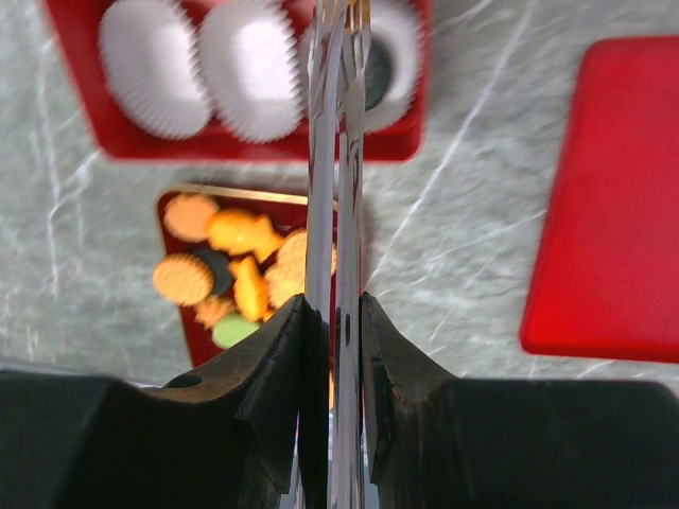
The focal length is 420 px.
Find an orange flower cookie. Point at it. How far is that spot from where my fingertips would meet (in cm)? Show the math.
Where the fingertips would meet: pixel (332, 304), depth ≈ 14.9 cm
Orange flower cookie: pixel (237, 232), depth ≈ 32.2 cm
Ahead = object depth - fingertip depth = 32.2 - 14.9 = 17.3 cm
Right of the fingertips ≈ -8.0 cm
Down from the fingertips ≈ -3.3 cm
Straight-line distance = √(ahead² + right² + down²) = √(17.3² + (-8.0)² + (-3.3)²) = 19.3 cm
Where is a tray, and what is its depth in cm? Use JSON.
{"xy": [74, 18], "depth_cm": 23.0}
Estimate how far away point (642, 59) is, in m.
0.24
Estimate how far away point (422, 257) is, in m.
0.34
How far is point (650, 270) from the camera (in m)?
0.31
